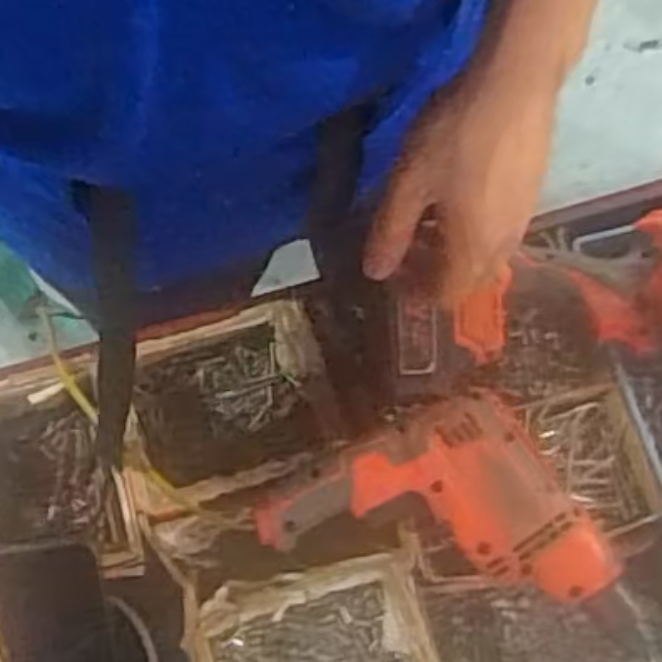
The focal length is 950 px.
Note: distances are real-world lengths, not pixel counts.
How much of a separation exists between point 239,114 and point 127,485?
0.306m

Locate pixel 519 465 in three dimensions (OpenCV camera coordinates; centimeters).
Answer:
(12.1, 8.8, 62.2)

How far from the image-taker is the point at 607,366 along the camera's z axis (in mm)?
714

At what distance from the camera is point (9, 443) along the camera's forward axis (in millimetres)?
699

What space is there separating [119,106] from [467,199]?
0.615ft

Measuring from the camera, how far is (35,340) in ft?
4.510

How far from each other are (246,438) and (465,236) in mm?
279

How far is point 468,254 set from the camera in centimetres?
50.2

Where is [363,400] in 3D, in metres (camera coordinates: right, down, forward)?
(0.023, 0.052, 0.712)

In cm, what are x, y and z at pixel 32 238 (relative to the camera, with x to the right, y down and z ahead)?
(-18.6, -5.8, 58.4)

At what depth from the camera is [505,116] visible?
0.477m

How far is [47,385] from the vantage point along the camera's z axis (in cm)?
66.5

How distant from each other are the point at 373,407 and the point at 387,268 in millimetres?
208

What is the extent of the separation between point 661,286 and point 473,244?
0.794ft

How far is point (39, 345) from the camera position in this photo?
1.385 meters

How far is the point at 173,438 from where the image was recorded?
69.9 cm

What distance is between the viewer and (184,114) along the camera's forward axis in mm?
407
